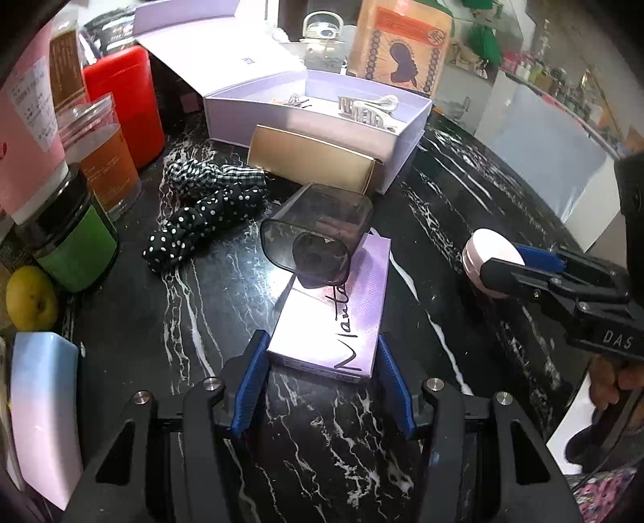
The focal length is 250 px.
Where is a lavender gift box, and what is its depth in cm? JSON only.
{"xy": [327, 329], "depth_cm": 11.5}
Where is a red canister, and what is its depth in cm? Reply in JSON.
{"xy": [139, 118], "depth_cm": 17.5}
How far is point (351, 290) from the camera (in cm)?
12.8
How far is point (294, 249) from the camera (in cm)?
10.8
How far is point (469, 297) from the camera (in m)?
0.155
